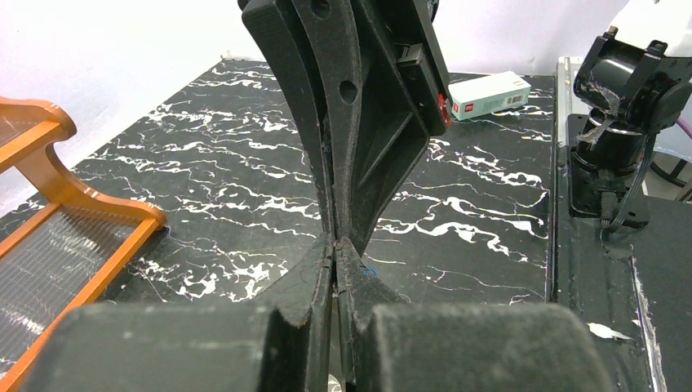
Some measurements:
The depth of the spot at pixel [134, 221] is 44.1 cm.
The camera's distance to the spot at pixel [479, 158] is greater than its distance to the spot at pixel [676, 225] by 11.2 cm.
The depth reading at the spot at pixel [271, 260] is 38.6 cm.
